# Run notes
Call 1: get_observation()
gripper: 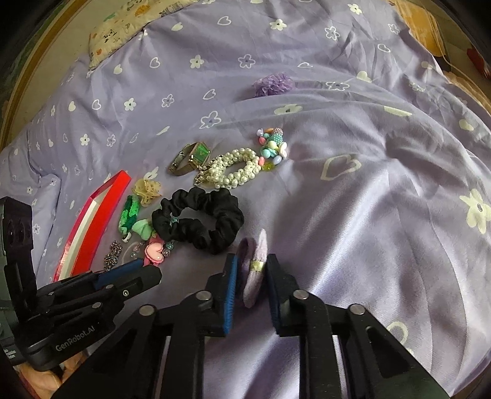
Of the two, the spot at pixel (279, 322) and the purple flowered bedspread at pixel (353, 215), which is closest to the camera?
The spot at pixel (279, 322)
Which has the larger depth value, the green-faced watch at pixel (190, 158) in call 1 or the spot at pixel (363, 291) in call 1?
The green-faced watch at pixel (190, 158) in call 1
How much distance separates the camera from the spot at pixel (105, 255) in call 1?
21.9 cm
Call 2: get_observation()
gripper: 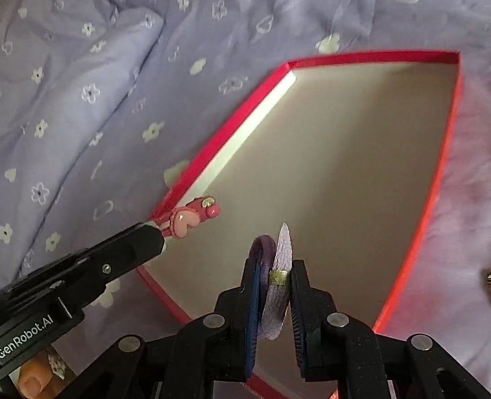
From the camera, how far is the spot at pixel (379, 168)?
17.8 cm
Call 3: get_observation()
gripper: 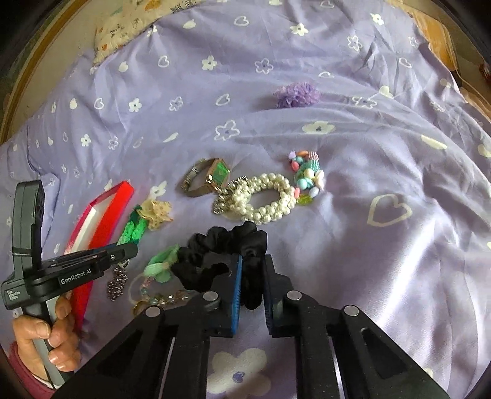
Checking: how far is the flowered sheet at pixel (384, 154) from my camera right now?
14.9 cm
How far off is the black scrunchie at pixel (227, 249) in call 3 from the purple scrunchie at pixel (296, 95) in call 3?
25.7 cm
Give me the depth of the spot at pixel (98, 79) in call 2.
53.1 cm
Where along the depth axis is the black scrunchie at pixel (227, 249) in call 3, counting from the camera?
13.5 cm
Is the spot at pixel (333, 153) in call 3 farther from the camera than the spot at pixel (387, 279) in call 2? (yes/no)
Yes
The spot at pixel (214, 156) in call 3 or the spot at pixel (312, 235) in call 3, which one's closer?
The spot at pixel (312, 235) in call 3
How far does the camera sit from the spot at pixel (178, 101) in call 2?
42.2 cm
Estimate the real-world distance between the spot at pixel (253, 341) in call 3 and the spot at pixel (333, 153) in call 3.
18.0 cm
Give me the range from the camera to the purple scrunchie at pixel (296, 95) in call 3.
25.2 cm
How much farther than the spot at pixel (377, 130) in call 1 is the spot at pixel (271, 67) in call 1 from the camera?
20.7 cm
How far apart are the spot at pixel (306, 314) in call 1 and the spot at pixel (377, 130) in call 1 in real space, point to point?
19.8 cm
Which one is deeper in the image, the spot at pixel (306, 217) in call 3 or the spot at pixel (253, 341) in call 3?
The spot at pixel (306, 217) in call 3
